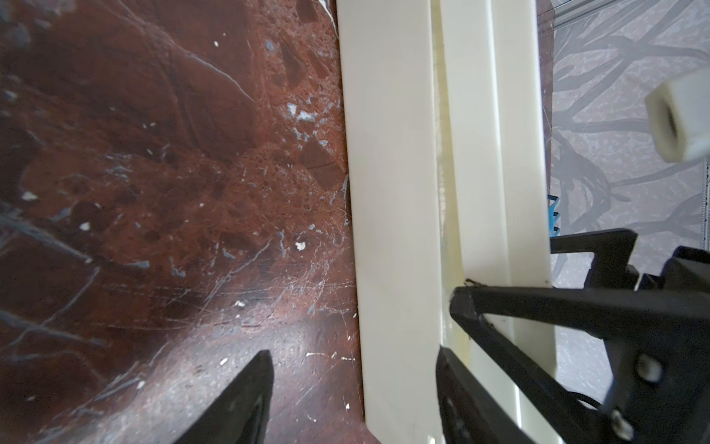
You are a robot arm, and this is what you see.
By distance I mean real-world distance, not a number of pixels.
> Q: distance between point (117, 187) and point (215, 65)?
2.5 inches
> Q: distance between point (636, 197) and point (202, 63)?
30.0 inches
> Q: distance between point (200, 316) and point (495, 392)?
5.7 inches
> Camera-to-point (202, 63) range?
I'd say 4.4 inches.
> depth of point (215, 65)
That's 4.5 inches.
> Quick one: point (386, 214) or point (636, 197), which is farther out from the camera?
Point (636, 197).
